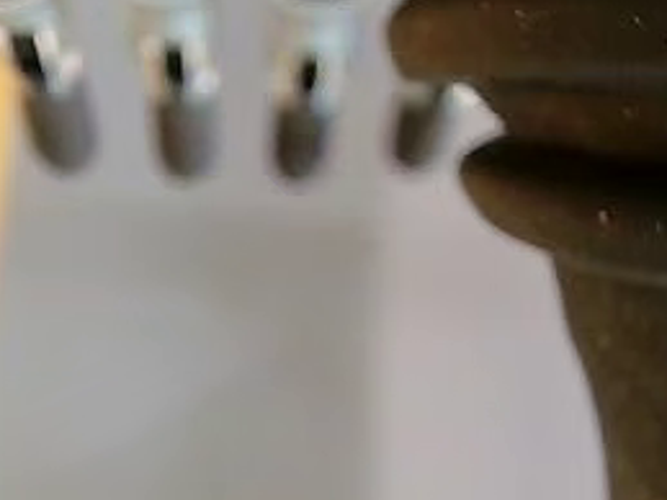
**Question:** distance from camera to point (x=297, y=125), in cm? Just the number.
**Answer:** 16.1

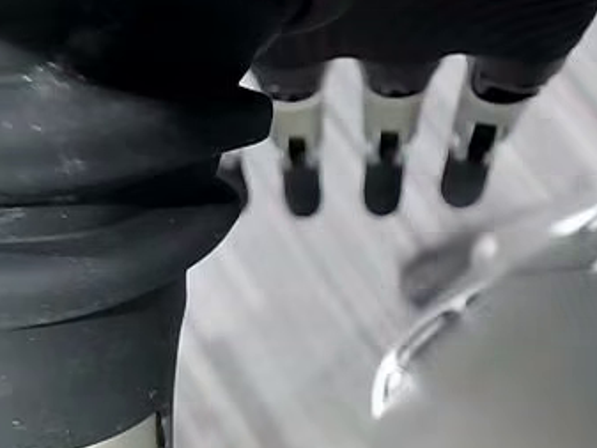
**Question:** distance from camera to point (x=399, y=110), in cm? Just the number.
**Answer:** 15.3

